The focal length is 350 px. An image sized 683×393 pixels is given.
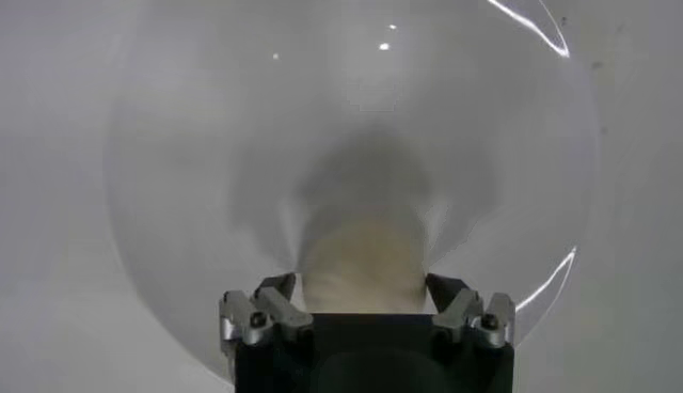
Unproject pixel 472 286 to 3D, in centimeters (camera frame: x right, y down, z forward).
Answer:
(9.0, 6.3, 24.8)

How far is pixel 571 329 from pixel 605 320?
2.7 centimetres

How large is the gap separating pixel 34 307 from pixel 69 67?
162mm

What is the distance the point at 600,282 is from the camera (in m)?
0.26

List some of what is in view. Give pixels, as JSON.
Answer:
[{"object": "bun", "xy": [361, 262]}]

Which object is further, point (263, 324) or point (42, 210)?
point (42, 210)

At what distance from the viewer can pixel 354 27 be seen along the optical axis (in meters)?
0.24

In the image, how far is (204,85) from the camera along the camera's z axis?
23.0cm

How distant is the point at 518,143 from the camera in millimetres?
248

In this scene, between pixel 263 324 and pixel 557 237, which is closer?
pixel 263 324

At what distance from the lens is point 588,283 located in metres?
0.26

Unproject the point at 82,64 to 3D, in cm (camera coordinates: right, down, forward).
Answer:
(-17.8, -9.0, 23.4)

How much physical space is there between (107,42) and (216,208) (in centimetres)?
13.6

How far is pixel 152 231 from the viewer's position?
0.730ft

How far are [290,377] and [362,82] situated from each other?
188mm

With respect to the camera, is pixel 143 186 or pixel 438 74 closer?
pixel 143 186

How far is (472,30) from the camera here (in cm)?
23.9

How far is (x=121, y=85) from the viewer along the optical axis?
236 millimetres
